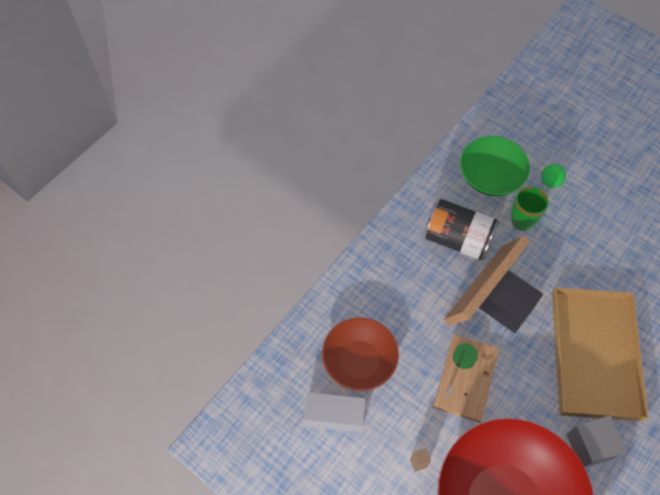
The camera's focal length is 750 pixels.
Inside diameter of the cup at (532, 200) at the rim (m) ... 0.05
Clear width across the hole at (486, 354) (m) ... 0.02
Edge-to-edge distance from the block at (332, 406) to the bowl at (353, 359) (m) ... 0.01
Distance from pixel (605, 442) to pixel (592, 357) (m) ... 0.16
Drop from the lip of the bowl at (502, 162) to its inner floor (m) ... 0.05
